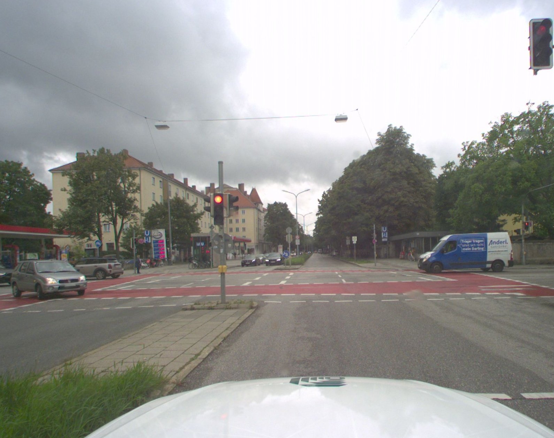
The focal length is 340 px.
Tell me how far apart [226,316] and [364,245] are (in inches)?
2813

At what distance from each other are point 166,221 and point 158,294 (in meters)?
39.3

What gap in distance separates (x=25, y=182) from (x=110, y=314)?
67.9 meters

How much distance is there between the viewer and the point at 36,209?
229 feet

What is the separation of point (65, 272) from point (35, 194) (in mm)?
61235

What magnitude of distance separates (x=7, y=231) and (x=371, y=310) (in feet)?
166

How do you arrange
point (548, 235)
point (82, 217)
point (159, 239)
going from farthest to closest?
point (159, 239), point (82, 217), point (548, 235)

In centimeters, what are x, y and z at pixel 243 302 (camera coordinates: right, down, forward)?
(-87, 229, 934)

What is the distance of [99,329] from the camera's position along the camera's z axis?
7485 millimetres

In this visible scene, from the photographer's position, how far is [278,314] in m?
8.01

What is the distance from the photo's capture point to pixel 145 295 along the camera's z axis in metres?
14.0

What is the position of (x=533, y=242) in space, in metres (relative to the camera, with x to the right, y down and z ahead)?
(19.97, 1.72, 24.14)

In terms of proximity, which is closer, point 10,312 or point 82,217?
point 10,312

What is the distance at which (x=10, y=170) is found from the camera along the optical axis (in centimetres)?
6351

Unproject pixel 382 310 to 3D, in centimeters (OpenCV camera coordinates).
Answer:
(274, 231, 824)

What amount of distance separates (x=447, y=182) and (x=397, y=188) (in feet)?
53.5

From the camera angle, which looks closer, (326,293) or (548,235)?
(326,293)

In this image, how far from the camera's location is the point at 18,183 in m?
66.6

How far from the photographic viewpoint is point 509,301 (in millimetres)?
8642

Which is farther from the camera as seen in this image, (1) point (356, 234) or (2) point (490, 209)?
(1) point (356, 234)

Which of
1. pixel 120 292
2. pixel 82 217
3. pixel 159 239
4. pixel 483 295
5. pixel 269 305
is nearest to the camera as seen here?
pixel 269 305

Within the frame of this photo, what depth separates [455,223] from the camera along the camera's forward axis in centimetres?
2959

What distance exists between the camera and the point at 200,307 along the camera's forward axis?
9065 mm
